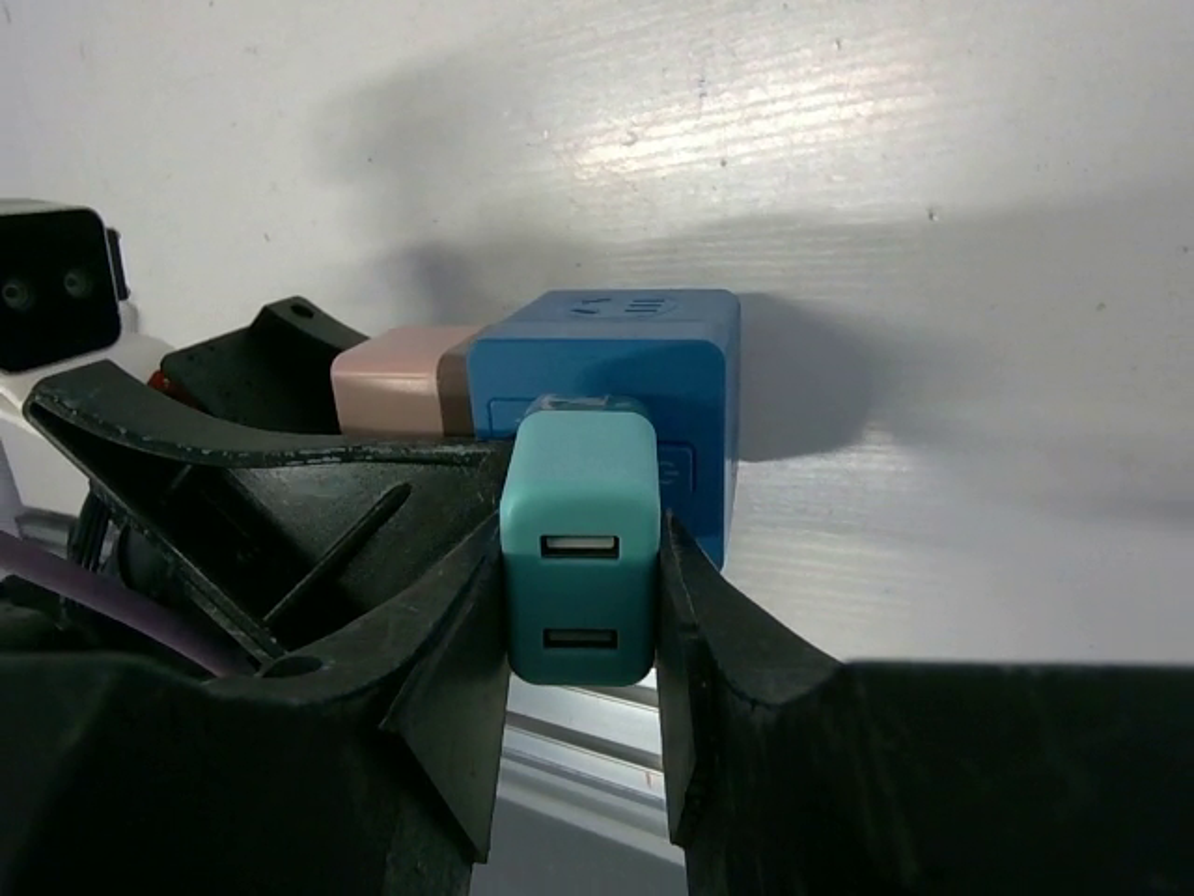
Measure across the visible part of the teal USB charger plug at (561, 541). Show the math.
True size ≈ 2.6 cm
Endpoints: (500, 541), (659, 541)
Size in pixels = 659 − 500 = 159 px
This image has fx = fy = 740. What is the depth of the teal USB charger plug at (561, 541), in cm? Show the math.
Distance = focal length × true size / size in pixels = 740 × 2.6 / 159 = 12.1 cm
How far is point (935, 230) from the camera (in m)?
0.188
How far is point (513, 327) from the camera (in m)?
0.167
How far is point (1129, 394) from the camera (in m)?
0.175
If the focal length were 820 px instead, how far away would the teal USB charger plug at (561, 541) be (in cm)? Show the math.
Distance = focal length × true size / size in pixels = 820 × 2.6 / 159 = 13.4 cm
